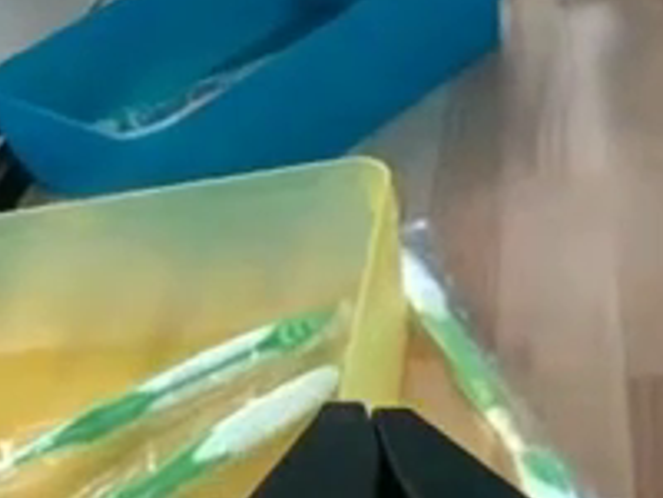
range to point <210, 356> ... 16.3 inches
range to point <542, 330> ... 15.7 inches
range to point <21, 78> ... 23.8 inches
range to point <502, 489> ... 3.4 inches
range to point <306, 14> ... 27.9 inches
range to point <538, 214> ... 18.2 inches
